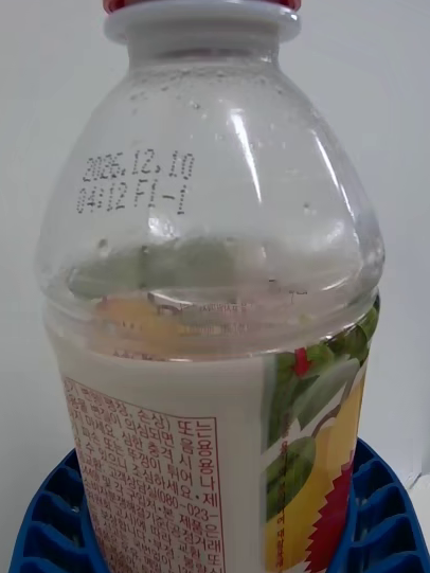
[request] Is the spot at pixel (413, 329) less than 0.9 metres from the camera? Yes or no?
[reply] Yes.
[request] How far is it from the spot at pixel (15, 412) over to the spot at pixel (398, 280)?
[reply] Approx. 434 millimetres.
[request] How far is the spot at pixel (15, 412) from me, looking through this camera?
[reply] Approx. 201 millimetres.
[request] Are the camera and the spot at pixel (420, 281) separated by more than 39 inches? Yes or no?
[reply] No.
